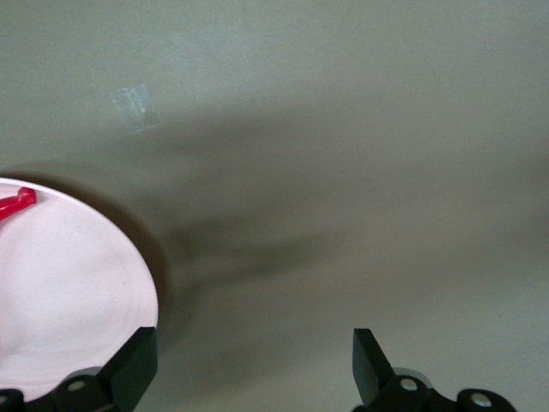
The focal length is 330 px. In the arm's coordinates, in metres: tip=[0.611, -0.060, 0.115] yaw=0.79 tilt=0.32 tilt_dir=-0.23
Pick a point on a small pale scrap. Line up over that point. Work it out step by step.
Small pale scrap: at (132, 100)
Going straight down, the gripper lands at: (238, 233)
Gap right in the image ≈ -0.067 m
Gap up in the image ≈ 0.108 m
Image right, in the arm's axes = (cos(yaw), sin(yaw)) = (cos(0.79), sin(0.79)) = (0.704, 0.710)
Image up, in the arm's axes = (-sin(yaw), cos(yaw)) = (-0.710, 0.704)
Move = gap right × image right + gap up × image up = -0.067 × (0.704, 0.710) + 0.108 × (-0.710, 0.704) = (-0.124, 0.028) m
Target = tip + move = (0.611, -0.060) + (-0.124, 0.028) = (0.487, -0.032) m
Length of the move = √((-0.124)² + 0.028²) = 0.127 m
Lined up before the move (within 0.02 m)? 0.127 ≥ 0.02, so no
